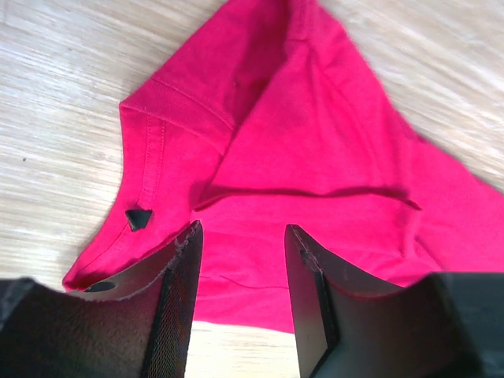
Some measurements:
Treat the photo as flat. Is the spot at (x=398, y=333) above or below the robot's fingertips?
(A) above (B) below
(B) below
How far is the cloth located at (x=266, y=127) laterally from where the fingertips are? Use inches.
Right: 0.5 inches
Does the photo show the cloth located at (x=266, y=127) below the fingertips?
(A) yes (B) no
(B) no
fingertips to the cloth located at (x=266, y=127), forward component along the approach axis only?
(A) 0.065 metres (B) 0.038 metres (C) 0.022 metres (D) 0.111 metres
(A) 0.065 metres
